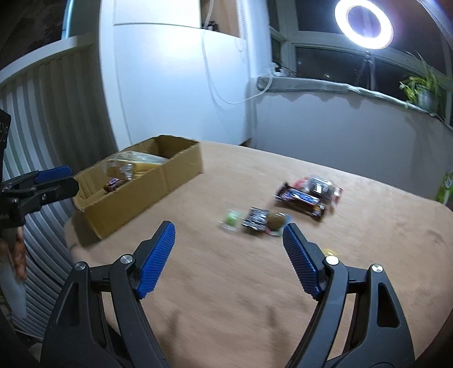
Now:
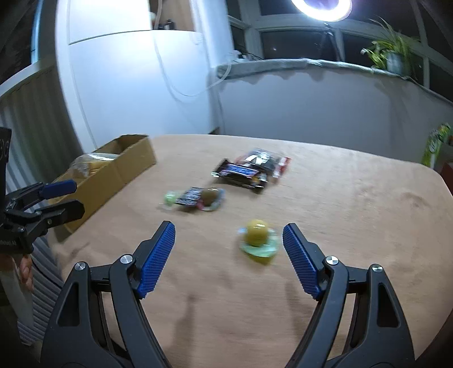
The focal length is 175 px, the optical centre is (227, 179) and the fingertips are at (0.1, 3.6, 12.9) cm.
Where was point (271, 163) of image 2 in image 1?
[329, 193]
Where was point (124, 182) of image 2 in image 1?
[168, 189]
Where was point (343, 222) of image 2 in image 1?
[386, 253]
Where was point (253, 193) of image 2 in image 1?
[314, 220]
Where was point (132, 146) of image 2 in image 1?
[183, 152]
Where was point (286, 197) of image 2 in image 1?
[342, 227]
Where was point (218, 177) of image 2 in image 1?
[280, 201]
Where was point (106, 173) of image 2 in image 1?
[151, 178]
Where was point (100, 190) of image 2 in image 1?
[142, 196]
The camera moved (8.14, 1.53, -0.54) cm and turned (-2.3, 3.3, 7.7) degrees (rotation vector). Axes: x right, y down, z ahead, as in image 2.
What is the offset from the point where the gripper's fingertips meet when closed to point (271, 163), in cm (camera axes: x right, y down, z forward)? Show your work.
In image 1: (329, 193)
Lens distortion: too large to triangulate
Estimated depth ~ 25.5 cm
Right of the camera ~ 6.6 cm
Down from the camera ~ -2.4 cm
Offset = (right, down, depth) - fingertips = (6.6, -2.4, 25.5) - (0.1, 3.6, 12.9) = (6.5, -6.0, 12.6) cm
Between the fingers? no
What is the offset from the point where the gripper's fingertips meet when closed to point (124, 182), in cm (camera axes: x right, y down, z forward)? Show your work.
In image 1: (168, 189)
Lens distortion: too large to triangulate
Estimated depth ~ 29.6 cm
Right of the camera ~ -19.8 cm
Down from the camera ~ 0.5 cm
Offset = (right, down, depth) - fingertips = (-19.8, 0.5, 29.6) - (0.1, 3.6, 12.9) = (-19.9, -3.1, 16.7) cm
Between the fingers? no
